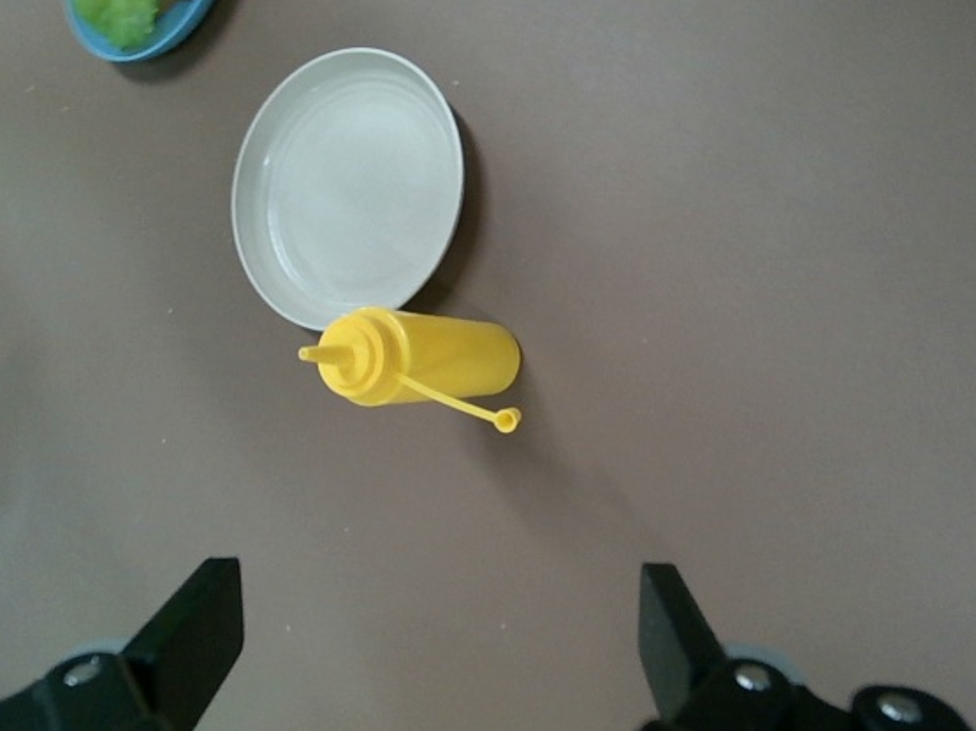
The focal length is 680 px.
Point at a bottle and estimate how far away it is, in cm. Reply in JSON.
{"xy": [426, 357], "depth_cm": 32.6}
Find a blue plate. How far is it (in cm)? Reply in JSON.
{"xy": [189, 14], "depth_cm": 54.5}
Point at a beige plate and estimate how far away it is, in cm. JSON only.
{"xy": [347, 188], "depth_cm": 49.3}
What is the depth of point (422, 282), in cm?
43.7
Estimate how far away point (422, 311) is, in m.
0.47
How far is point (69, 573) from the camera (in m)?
0.62
